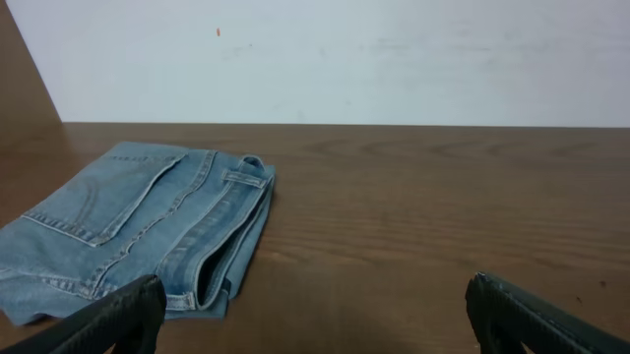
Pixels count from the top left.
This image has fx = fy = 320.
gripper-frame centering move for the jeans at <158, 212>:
15cm left, 9cm down
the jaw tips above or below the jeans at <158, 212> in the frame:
below
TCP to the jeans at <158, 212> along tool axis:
19cm
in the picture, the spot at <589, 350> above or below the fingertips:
below
